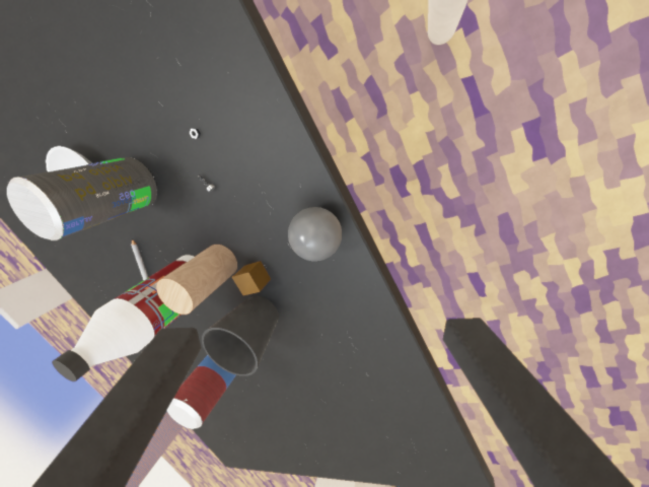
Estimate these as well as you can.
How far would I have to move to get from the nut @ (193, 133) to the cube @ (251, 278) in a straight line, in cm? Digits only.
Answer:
18.2
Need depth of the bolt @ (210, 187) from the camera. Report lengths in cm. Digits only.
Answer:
32.7
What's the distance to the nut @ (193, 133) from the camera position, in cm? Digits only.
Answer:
30.9
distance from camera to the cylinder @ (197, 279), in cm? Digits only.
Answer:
31.7
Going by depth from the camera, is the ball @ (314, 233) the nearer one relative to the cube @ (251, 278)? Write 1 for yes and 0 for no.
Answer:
1
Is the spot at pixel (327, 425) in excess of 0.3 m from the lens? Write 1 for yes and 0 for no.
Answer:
1
